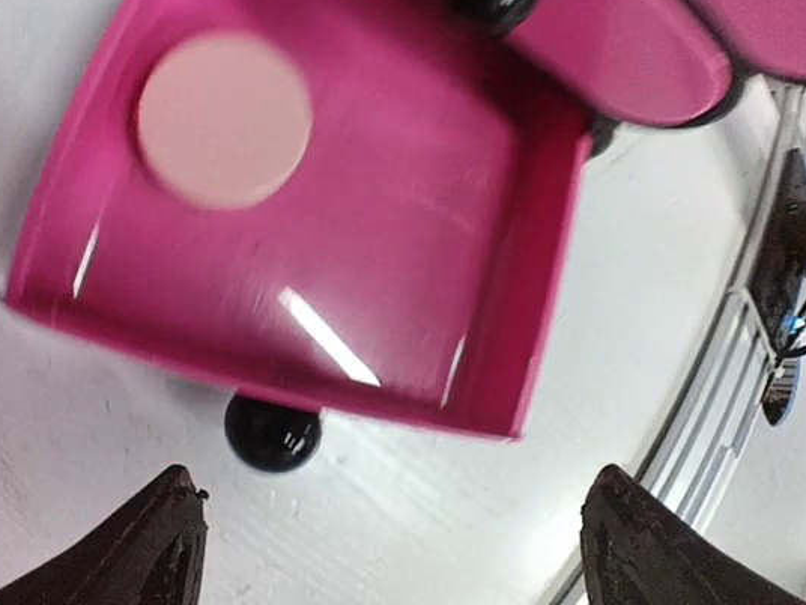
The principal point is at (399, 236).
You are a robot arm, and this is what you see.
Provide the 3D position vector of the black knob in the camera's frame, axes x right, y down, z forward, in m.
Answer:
-0.036, 0.055, 0.137
